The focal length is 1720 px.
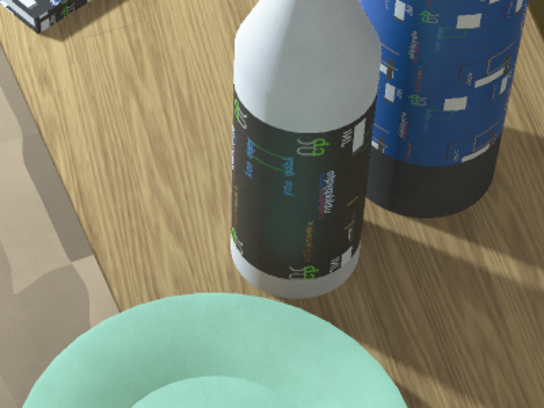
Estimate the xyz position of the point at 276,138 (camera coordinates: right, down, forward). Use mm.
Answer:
(2, -28, 738)

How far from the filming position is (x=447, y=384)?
796 mm

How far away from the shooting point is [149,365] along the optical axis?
786 mm

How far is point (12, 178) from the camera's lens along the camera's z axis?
86.4cm

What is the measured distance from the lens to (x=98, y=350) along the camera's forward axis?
78.4cm

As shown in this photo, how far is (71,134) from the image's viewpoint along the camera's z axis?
885 mm

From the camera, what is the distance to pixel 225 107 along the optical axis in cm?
90.0

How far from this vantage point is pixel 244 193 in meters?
0.783

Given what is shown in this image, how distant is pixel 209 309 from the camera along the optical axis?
2.623 feet

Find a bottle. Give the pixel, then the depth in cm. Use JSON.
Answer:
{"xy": [303, 118], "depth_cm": 72.4}
